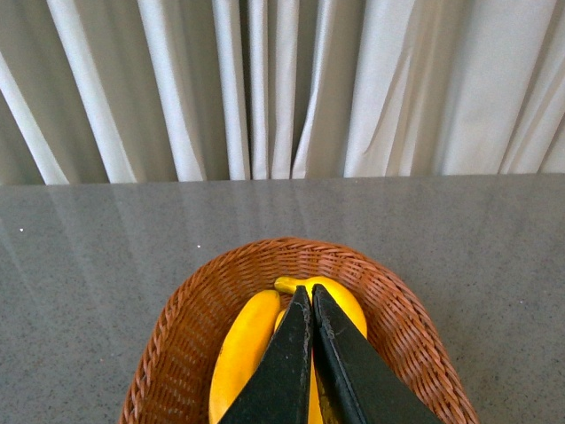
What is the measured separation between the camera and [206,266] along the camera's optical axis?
1.199ft

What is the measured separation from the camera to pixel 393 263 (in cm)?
46.0

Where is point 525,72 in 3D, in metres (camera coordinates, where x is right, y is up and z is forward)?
(0.367, 0.211, 0.531)

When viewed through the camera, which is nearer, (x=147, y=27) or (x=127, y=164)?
(x=147, y=27)

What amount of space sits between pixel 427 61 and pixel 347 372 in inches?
22.84

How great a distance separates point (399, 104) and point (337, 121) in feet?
0.350

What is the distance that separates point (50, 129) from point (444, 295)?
0.681 metres

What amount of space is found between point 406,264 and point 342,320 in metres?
0.407

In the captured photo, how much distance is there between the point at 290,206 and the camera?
0.586 m

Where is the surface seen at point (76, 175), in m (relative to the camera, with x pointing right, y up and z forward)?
(-0.400, 0.072, 0.683)

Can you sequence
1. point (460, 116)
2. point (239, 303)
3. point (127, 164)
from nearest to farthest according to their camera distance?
point (239, 303) → point (460, 116) → point (127, 164)

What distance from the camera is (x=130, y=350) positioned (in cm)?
35.6

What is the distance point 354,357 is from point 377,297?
0.946 feet

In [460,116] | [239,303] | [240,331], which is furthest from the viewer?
[460,116]

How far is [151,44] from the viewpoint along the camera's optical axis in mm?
539

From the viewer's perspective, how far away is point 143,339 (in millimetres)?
368

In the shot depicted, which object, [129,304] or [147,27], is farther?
[147,27]

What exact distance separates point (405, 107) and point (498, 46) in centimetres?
15.0

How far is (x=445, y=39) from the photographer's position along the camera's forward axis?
21.00 inches

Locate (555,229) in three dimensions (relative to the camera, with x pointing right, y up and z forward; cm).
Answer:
(40.5, -2.6, 51.9)

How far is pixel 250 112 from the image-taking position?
59.9 cm

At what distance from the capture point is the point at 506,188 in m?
0.625

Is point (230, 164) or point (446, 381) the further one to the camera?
point (230, 164)
